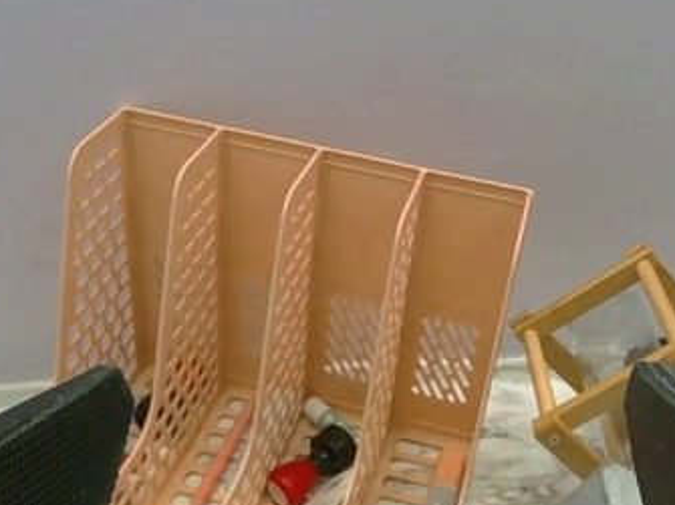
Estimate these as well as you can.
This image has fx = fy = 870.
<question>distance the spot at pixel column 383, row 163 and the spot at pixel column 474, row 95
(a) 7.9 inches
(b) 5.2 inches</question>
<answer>(b)</answer>
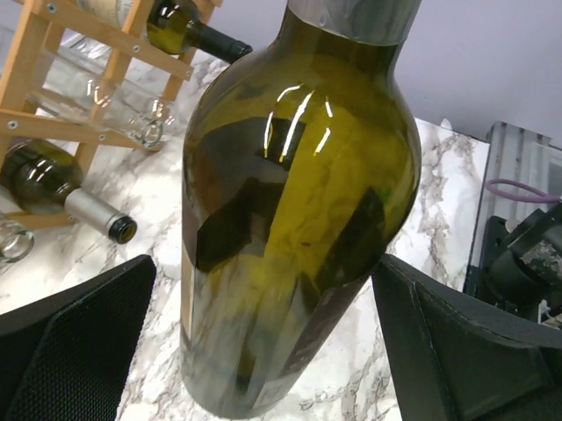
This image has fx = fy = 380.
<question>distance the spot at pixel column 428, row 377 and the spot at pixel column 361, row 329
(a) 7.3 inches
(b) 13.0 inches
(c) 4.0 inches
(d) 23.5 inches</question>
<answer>(b)</answer>
